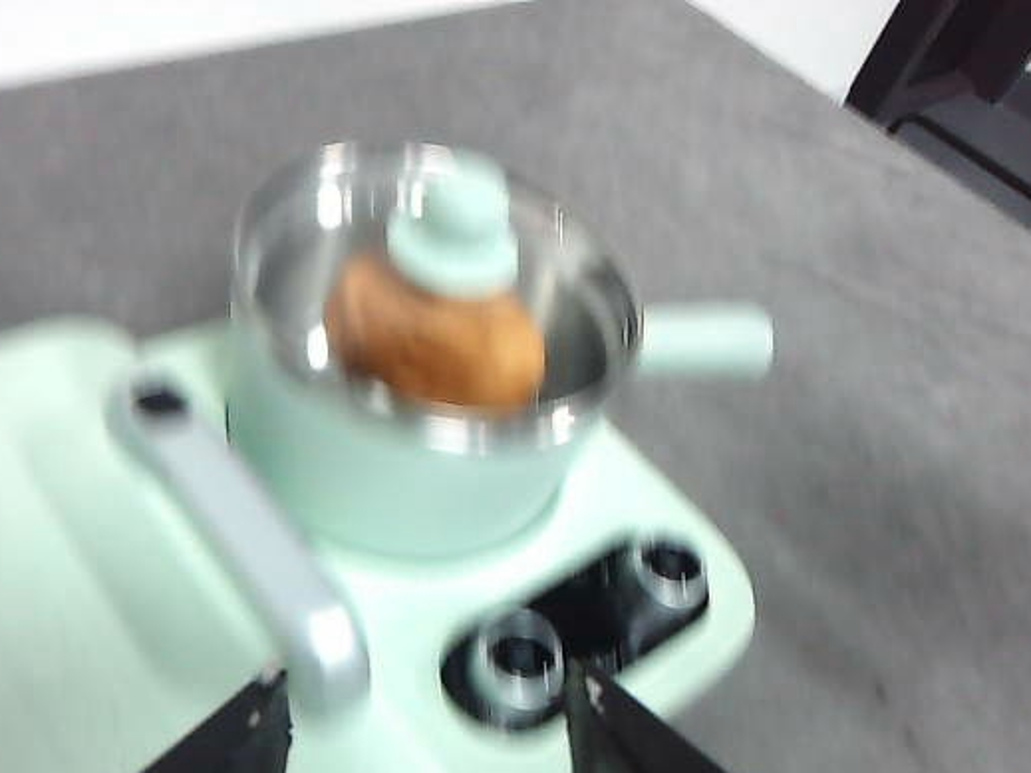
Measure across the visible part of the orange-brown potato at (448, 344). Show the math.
Real span ≈ 9.0 cm
Opposite edges: (326, 311), (544, 371)
Apparent span = √((544 - 326)² + (371 - 311)²) = 226 px
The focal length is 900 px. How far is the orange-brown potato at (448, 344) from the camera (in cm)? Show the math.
Depth = focal length × real span / apparent span = 900 × 9.0 / 226 = 35.8 cm
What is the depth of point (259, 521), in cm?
28.0
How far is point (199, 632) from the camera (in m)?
0.30
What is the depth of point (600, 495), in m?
0.41
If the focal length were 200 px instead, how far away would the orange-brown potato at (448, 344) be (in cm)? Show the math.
Depth = focal length × real span / apparent span = 200 × 9.0 / 226 = 8.0 cm
